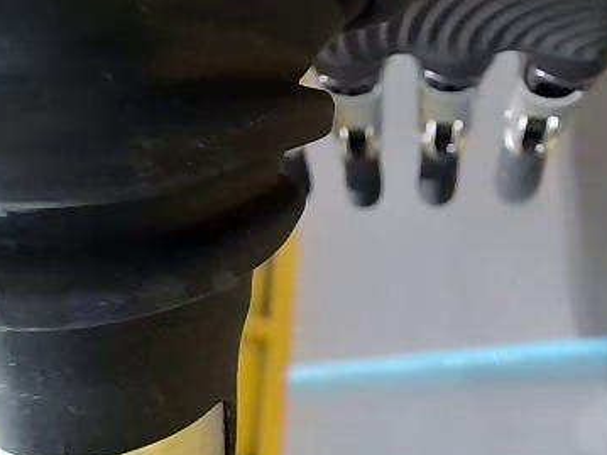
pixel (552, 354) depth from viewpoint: 80 cm
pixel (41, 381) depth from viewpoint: 6 cm
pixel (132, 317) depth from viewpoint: 6 cm
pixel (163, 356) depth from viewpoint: 7 cm
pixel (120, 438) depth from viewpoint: 7 cm
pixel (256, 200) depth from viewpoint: 7 cm
